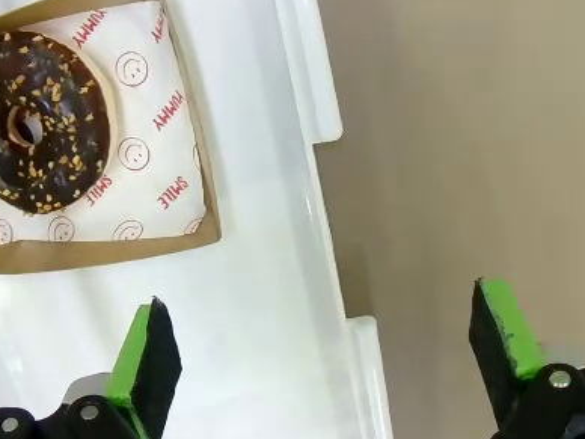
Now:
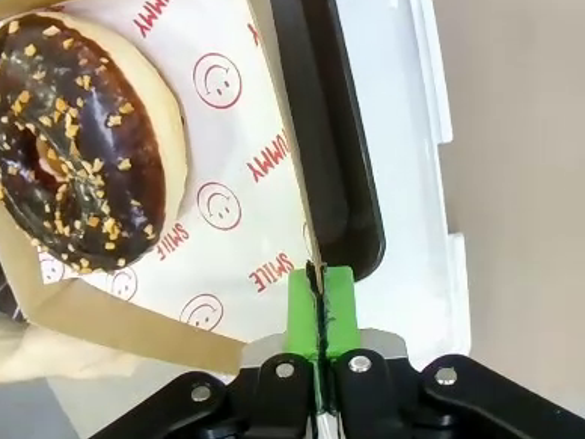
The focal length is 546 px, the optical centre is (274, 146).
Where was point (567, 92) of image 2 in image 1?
[569, 54]
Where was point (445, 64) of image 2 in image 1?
[329, 0]
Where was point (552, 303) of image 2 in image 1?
hidden
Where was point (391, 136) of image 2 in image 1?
[229, 140]
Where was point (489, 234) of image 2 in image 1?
[432, 319]
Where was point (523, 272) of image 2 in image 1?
hidden
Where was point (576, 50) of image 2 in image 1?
out of view
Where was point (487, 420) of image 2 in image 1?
on the gripper
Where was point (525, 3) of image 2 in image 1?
out of view
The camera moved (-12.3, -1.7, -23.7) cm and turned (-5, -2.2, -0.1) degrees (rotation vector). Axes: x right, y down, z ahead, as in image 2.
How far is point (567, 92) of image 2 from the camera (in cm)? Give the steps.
In image 1: (569, 54)
Lens distortion: too large to triangulate
Depth ≈ 48.6 cm
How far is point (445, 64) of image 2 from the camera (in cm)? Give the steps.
In image 1: (329, 0)
Lens distortion: too large to triangulate
Depth ≈ 49.1 cm
